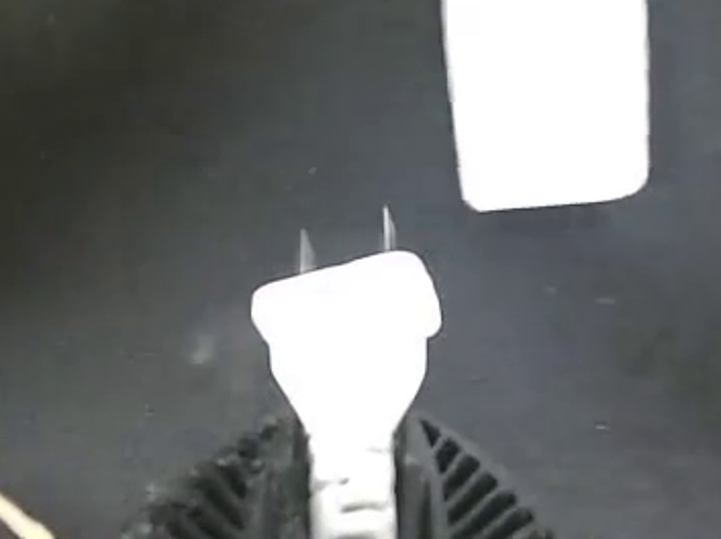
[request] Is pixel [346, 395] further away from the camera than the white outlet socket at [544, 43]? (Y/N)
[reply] N
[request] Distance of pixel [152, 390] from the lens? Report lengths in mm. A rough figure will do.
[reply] That's 216 millimetres.
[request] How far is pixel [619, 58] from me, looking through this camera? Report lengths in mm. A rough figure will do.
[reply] About 149 millimetres.
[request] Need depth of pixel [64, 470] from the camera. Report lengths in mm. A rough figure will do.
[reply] It's 231 millimetres away.
